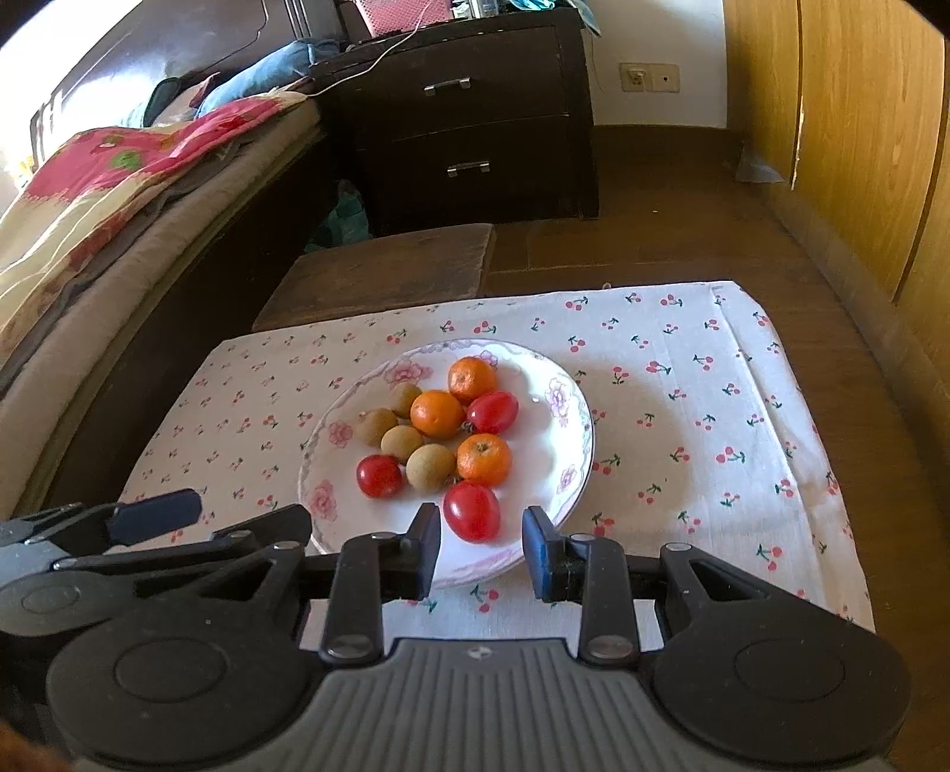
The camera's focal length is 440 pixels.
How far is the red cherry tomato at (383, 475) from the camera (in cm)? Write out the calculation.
Physical size ≈ 2.9 cm
Edge pixels: (357, 483), (400, 470)
Size in the image = √((400 − 357)² + (483 − 470)²) = 45 px
Distance = focal length × physical size ÷ size in the image = 440 × 2.9 ÷ 45 = 28.4 cm
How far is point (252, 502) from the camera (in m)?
0.304
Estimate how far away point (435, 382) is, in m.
0.326
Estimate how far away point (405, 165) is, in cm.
86.0
